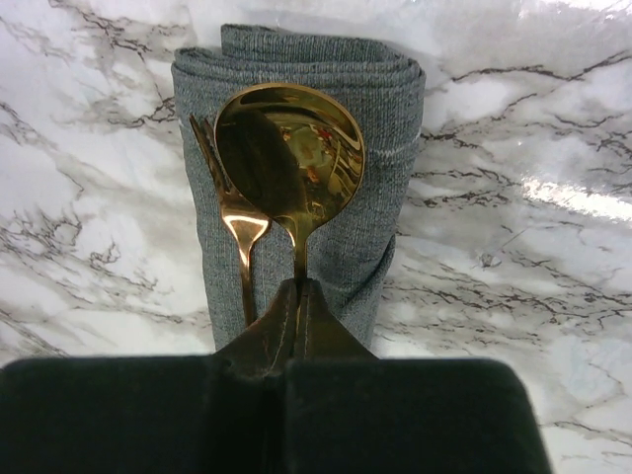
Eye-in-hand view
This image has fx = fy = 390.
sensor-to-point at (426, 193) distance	15.0cm
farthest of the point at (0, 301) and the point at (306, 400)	The point at (0, 301)
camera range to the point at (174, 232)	20.6cm
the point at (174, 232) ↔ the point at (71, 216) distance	7.3cm
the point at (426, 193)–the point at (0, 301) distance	34.8cm
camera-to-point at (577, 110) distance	12.1cm
